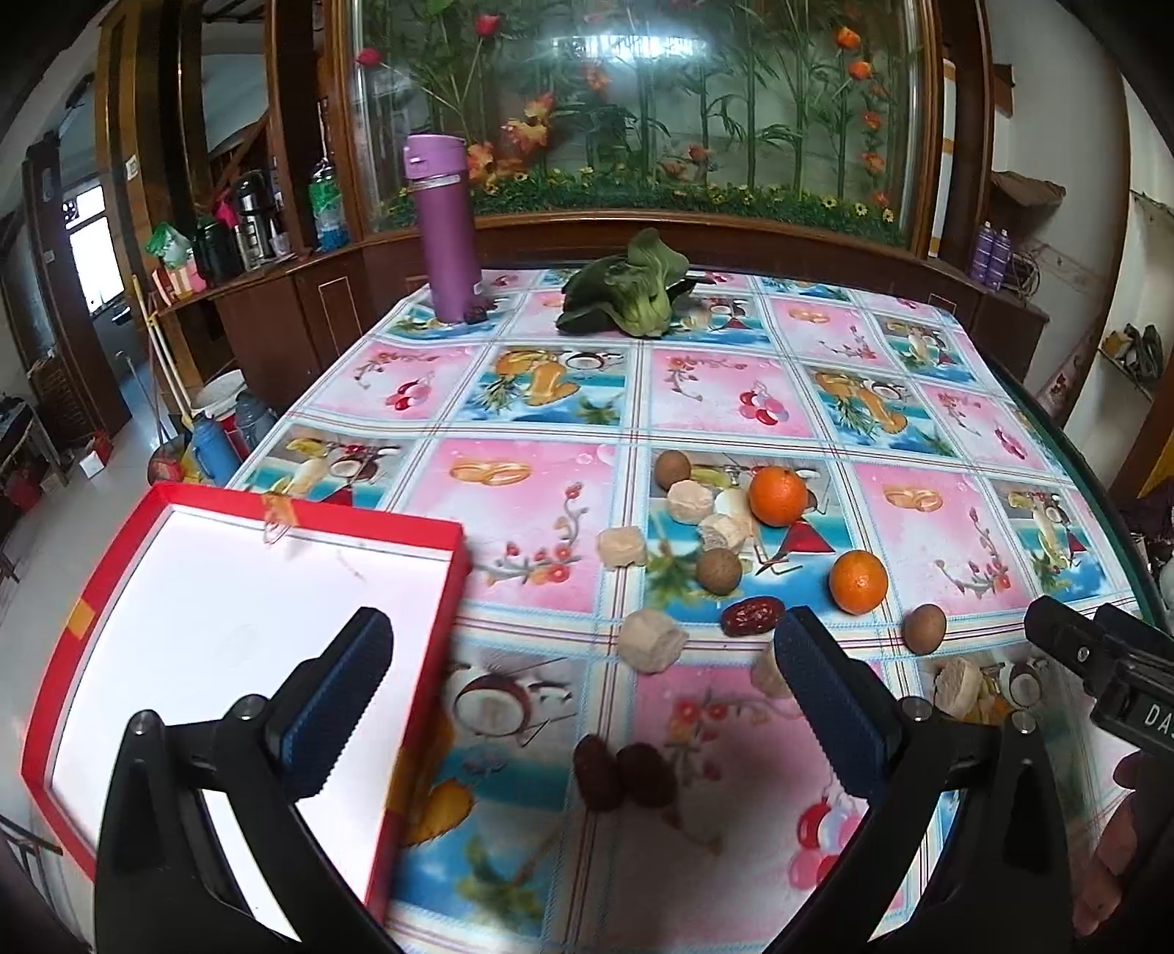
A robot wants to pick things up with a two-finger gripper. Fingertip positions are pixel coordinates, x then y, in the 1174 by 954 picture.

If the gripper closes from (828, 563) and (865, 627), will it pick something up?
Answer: Yes

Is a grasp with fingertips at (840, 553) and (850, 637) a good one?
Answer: Yes

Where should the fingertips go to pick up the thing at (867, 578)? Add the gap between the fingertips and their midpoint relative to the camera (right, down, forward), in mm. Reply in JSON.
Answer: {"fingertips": [[811, 562], [890, 622]], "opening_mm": 55, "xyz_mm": [136, 55, 195]}

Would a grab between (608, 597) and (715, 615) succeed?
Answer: No

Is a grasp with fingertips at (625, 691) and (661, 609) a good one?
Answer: Yes

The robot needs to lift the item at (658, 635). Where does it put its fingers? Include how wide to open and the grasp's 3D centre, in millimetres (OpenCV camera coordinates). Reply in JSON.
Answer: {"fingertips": [[595, 639], [709, 660]], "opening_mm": 50, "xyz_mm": [30, 71, 183]}

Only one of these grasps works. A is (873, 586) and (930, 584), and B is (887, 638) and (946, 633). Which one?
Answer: B

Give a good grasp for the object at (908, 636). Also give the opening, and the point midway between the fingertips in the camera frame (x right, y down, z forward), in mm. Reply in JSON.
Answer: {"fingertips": [[881, 657], [949, 620]], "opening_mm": 56, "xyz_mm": [169, 77, 171]}

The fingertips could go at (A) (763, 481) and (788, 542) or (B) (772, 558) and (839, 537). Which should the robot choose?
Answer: A

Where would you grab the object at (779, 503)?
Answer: [[720, 511], [825, 509]]

